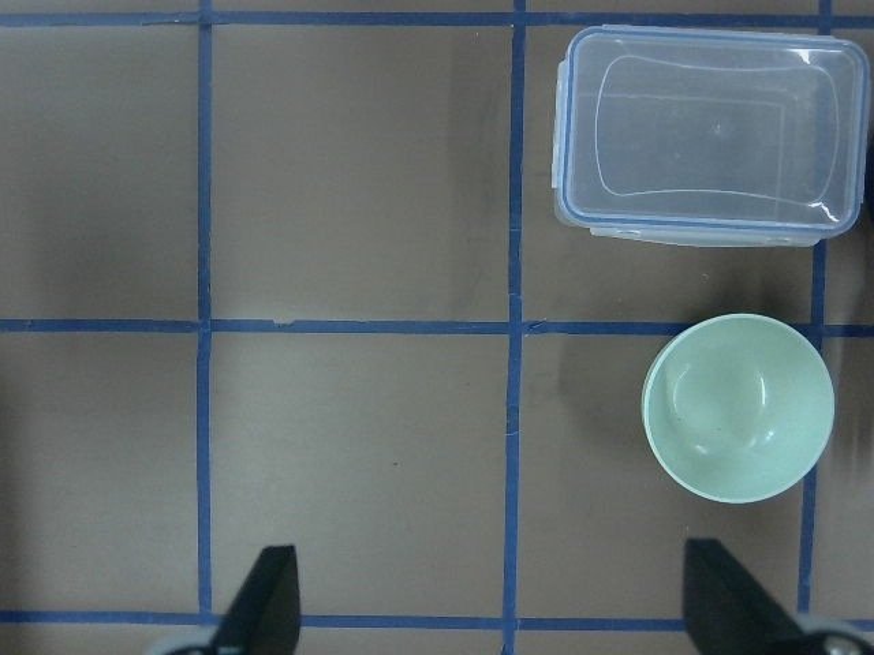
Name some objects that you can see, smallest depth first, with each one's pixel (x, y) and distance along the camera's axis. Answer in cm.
1. clear plastic food container: [663, 135], 41.6 cm
2. light green bowl: [738, 408], 49.2 cm

